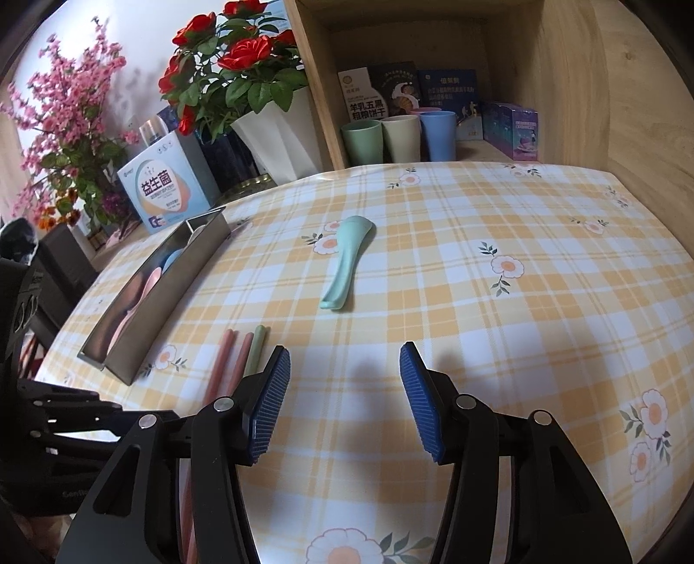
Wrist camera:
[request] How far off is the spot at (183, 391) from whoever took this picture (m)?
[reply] approximately 0.181m
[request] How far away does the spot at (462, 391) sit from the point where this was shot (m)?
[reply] approximately 0.134m
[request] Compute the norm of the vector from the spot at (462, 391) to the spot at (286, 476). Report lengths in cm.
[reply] approximately 11.1cm
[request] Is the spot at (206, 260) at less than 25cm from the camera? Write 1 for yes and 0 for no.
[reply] 0
